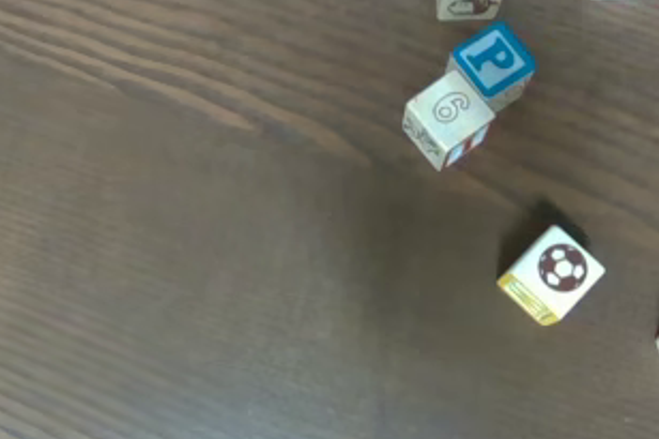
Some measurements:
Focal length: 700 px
The width of the blue-lettered cube @ x=495, y=61 is 1.4 inches.
Seen from the camera, the blue-lettered cube @ x=495, y=61 lies at a depth of 12.8 inches.
